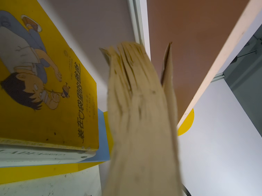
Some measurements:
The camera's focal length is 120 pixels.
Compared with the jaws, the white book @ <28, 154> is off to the left.
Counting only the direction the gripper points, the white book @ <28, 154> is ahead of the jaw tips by 1.5 inches.
